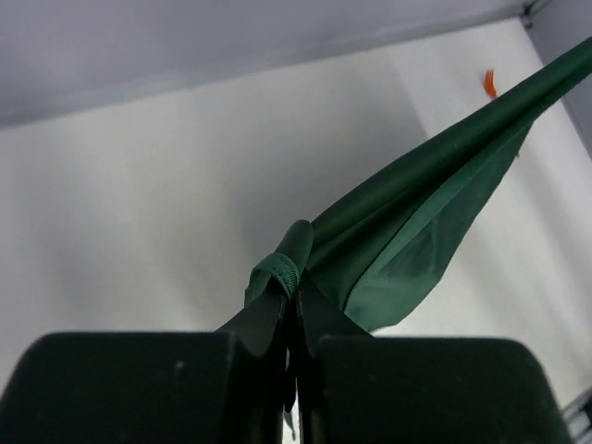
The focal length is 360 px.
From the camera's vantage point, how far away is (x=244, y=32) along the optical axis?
1.643 ft

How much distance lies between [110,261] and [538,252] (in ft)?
2.356

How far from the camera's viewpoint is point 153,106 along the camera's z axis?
53.8cm

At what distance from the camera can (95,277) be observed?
0.462 metres

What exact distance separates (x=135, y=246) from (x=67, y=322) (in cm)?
12.0

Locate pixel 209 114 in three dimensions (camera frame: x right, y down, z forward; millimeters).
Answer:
(-135, -169, 558)

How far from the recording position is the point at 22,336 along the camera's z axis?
1.400ft

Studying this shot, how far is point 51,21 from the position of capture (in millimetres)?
365

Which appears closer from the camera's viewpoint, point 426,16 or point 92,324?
point 92,324

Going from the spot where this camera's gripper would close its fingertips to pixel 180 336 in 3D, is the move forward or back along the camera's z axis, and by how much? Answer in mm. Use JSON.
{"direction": "back", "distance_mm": 115}

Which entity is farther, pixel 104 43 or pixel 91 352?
pixel 104 43

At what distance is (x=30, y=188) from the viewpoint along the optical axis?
0.467 metres

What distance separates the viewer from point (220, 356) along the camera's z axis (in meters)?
0.033

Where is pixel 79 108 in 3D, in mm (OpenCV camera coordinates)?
(-304, -161, 501)

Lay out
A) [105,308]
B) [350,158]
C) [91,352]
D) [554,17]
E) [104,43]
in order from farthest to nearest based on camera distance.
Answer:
[554,17], [350,158], [105,308], [104,43], [91,352]

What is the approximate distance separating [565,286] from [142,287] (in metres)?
0.726

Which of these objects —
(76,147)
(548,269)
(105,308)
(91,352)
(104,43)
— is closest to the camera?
(91,352)

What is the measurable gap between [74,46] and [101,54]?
0.031 metres

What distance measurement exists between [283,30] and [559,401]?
0.748 m

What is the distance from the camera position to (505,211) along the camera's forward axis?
665 mm

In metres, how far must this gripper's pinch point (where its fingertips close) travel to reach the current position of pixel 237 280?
0.374

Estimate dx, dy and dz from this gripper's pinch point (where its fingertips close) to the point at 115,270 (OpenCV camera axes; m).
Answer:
(-0.234, 0.042, 0.321)

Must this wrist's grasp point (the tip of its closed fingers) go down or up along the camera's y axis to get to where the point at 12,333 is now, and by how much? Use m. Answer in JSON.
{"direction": "down", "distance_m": 0.111}

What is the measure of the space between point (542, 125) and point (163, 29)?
73.9 cm

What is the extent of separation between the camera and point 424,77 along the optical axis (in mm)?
690

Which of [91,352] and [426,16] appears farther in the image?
[426,16]

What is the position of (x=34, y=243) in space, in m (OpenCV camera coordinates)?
(-0.331, 0.025, 0.454)
